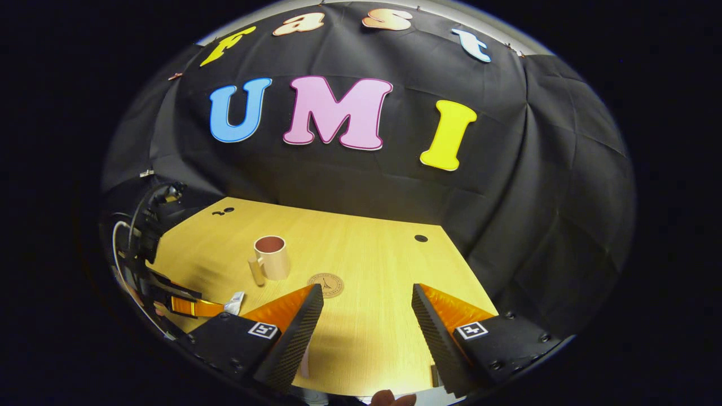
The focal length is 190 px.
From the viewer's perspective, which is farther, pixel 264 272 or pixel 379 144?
pixel 379 144

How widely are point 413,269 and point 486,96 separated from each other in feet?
2.591

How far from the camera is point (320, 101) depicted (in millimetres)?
527

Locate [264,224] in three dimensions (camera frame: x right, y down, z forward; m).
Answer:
(-0.365, 0.071, 0.610)

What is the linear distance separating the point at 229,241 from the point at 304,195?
0.381 meters

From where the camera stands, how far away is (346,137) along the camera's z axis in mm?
613

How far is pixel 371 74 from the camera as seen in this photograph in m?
0.472

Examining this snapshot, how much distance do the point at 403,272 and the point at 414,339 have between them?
22.3 centimetres

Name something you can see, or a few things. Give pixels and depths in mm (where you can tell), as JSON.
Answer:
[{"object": "black cloth wall", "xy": [536, 225]}, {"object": "toothpaste", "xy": [234, 303], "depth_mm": 249}]

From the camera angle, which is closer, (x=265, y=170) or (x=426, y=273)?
(x=426, y=273)

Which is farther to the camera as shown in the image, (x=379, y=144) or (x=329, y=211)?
(x=329, y=211)

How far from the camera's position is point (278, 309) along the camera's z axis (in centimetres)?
9.6

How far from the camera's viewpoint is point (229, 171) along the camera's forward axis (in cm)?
66.3

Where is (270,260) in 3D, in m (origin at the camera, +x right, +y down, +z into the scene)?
(-0.196, 0.127, 0.339)

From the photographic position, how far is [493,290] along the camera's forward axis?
65.1cm

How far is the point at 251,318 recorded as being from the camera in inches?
3.08

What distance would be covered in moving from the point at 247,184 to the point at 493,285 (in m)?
1.317

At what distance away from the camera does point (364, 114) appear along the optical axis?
22.16 inches
